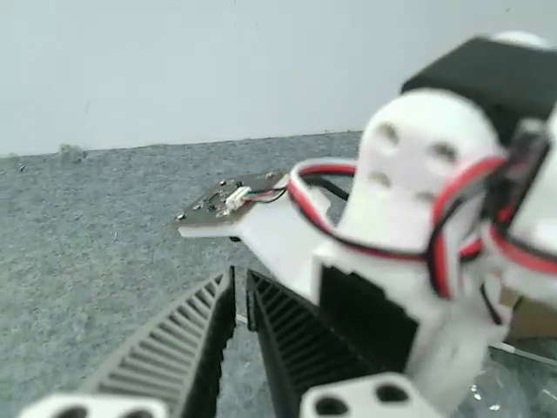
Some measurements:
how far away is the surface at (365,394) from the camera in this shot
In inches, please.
~2.9 inches
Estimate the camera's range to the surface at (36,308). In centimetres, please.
~35.6 centimetres
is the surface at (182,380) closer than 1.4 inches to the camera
no
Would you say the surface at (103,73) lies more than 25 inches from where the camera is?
no
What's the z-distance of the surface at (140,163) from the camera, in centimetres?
~50.5 centimetres
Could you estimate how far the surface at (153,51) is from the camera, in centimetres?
~46.3 centimetres
